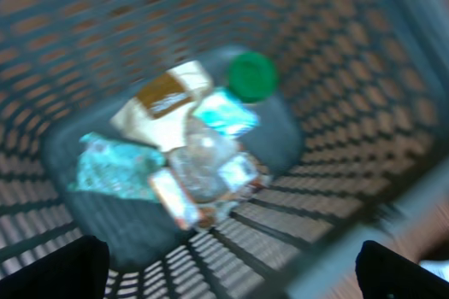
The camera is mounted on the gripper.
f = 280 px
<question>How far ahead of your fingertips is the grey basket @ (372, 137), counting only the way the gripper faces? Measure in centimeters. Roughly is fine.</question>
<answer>approximately 24 centimeters</answer>
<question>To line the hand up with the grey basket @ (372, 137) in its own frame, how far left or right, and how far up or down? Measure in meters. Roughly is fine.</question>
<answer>right: 0.17 meters; down: 0.06 meters</answer>
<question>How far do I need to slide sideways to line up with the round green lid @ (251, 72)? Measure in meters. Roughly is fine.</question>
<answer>right: 0.03 meters</answer>
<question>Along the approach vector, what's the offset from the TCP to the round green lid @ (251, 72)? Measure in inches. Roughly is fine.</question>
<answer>approximately 12 inches</answer>
